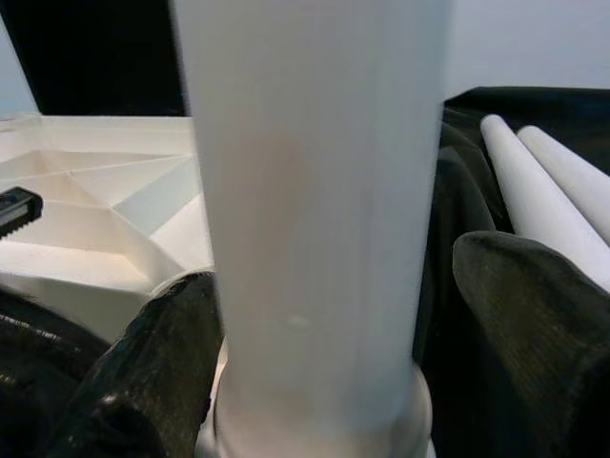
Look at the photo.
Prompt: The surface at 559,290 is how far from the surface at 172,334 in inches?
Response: 2.7 inches

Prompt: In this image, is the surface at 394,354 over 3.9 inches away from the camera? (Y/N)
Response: N

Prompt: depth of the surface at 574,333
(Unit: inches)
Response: 2.4 inches

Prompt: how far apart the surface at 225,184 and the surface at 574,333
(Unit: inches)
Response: 2.3 inches

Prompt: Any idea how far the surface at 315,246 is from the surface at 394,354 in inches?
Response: 1.3 inches

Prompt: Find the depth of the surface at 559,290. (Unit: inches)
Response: 2.6 inches

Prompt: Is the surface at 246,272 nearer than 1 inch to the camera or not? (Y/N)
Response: N

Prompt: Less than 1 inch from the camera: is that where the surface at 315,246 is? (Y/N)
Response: N

